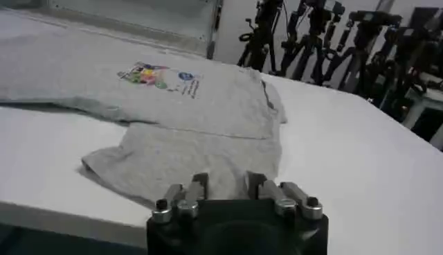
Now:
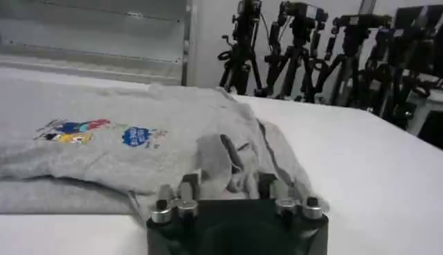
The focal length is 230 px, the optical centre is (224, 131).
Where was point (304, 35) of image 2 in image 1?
[320, 26]
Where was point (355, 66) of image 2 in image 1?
[364, 59]
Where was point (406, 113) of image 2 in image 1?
[403, 107]
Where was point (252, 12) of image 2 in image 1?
[276, 0]
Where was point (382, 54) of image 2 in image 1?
[388, 51]
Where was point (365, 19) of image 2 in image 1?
[379, 16]
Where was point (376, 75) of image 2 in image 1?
[382, 70]
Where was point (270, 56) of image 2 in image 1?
[286, 42]
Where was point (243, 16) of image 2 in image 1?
[266, 3]
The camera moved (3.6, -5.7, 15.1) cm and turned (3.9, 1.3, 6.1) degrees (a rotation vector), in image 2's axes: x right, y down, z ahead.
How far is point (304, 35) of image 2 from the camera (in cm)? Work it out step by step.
Same point in image 1: (320, 26)
Lens distortion: small
Without the rotation = (320, 26) rotated by (-3.9, -1.3, -6.1) degrees = (301, 36)
Disparity in x = 301 − 304 = -3 px, too small to triangulate
Estimated depth ≈ 104.1 cm
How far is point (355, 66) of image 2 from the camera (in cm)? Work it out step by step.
Same point in image 1: (364, 59)
Lens distortion: small
Without the rotation = (364, 59) rotated by (-3.9, -1.3, -6.1) degrees = (347, 63)
Disparity in x = 347 − 355 = -8 px, too small to triangulate
Estimated depth ≈ 107.6 cm
